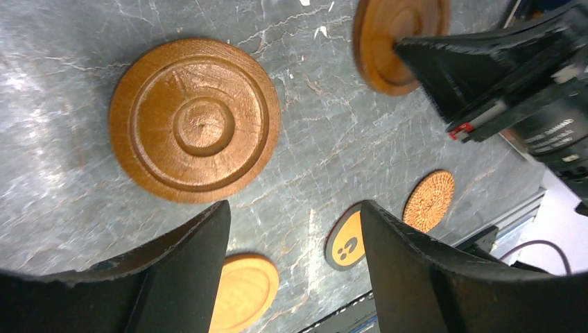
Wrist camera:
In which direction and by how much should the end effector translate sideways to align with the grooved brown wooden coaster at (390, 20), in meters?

Estimate: 0.079 m right.

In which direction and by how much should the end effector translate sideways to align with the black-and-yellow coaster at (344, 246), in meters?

Estimate: 0.054 m right.

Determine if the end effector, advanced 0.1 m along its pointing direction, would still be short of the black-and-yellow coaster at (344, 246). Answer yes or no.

No

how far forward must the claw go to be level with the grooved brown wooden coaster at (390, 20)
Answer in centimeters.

Roughly 16.9 cm.

